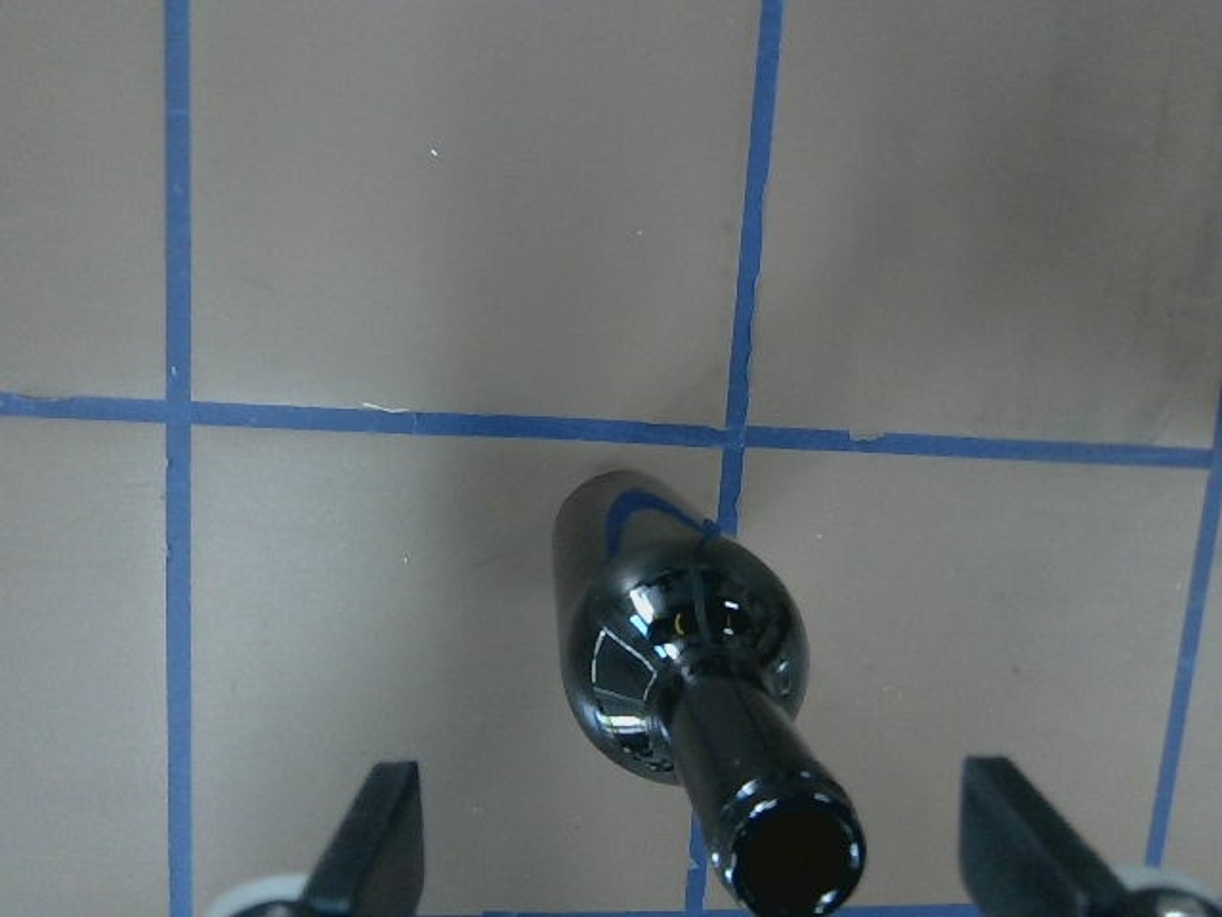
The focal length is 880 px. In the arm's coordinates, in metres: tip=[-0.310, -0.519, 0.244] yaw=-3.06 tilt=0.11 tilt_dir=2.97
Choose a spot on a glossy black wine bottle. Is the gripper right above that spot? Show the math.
Glossy black wine bottle: pixel (680, 631)
Going straight down, the gripper lands at: (631, 636)
Gap right in the picture ≈ 0.012 m
Gap up in the picture ≈ 0.002 m
Picture right, in the arm's axes = (cos(yaw), sin(yaw)) = (cos(-3.06), sin(-3.06)) = (-0.997, -0.082)
Picture up, in the arm's axes = (-sin(yaw), cos(yaw)) = (0.082, -0.997)
Move = gap right × picture right + gap up × picture up = 0.012 × (-0.997, -0.082) + 0.002 × (0.082, -0.997) = (-0.012, -0.003) m
Target = tip + move = (-0.310, -0.519) + (-0.012, -0.003) = (-0.322, -0.522) m
Distance to move = √((-0.012)² + (-0.003)²) = 0.012 m
Lined up (within 0.02 m)? 0.012 < 0.02, so yes
